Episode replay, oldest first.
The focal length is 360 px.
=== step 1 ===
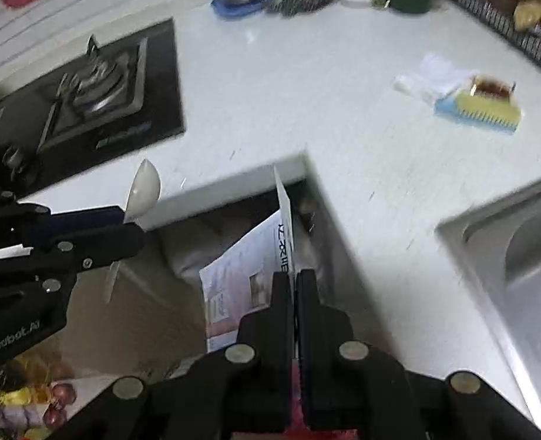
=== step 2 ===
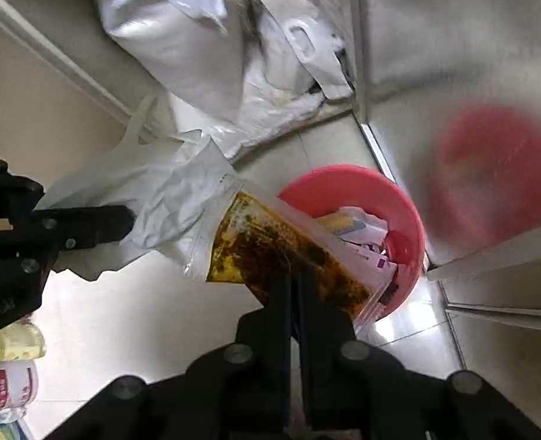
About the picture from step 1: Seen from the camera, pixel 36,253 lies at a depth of 13cm.
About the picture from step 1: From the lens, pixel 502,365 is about 24cm away.
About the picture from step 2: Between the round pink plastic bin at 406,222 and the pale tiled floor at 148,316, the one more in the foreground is the round pink plastic bin.
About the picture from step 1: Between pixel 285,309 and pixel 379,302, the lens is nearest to pixel 285,309.
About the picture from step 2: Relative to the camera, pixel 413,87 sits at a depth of 31cm.
